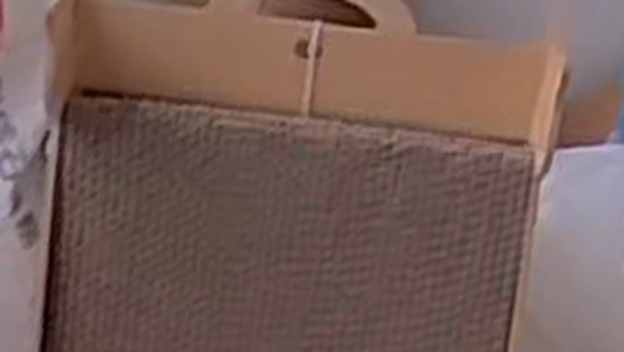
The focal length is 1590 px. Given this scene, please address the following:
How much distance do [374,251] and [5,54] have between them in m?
0.423

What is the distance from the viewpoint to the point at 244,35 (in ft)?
2.892

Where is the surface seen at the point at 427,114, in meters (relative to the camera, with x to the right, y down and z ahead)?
(0.068, -0.036, 0.937)

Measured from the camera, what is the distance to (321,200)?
2.958ft

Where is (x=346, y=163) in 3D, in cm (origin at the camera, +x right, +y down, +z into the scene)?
(2.0, -0.7, 89.3)

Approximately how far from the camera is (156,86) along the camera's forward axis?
35.59 inches

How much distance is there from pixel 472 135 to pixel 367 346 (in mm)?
140

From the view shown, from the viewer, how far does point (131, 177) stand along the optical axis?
0.889 metres

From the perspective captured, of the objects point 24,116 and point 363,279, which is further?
point 24,116

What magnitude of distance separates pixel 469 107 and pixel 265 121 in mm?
123

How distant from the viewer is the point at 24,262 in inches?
48.69

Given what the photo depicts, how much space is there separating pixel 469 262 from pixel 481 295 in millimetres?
21

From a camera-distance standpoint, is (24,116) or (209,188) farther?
(24,116)

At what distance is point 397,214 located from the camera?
909 mm

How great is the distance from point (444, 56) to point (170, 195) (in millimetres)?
174

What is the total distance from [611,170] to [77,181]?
46.1 cm

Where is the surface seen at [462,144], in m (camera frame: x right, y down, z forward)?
(0.085, -0.018, 0.899)

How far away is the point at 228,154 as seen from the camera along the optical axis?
0.888 m

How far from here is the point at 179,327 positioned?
0.922m

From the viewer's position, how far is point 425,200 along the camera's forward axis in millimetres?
906
